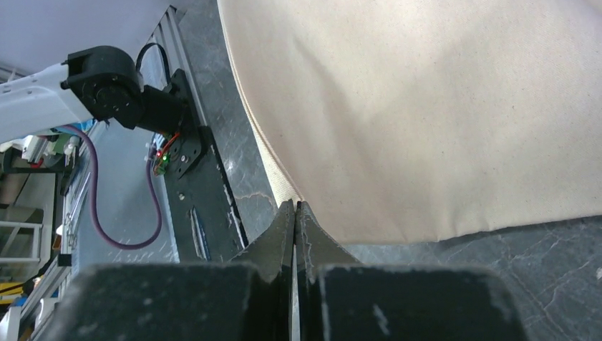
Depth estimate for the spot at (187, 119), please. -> 45.4 centimeters, roughly.
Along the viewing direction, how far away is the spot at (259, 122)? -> Roughly 18.1 centimeters from the viewpoint.
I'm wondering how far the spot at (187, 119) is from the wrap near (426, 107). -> Just about 35.2 centimeters.
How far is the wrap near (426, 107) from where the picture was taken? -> Estimated at 21.0 centimeters.
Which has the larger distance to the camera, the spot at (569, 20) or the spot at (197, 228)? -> The spot at (197, 228), it's more distant.
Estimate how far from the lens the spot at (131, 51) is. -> Maybe 68.0 centimeters.
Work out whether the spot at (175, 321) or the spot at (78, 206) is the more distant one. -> That would be the spot at (78, 206).
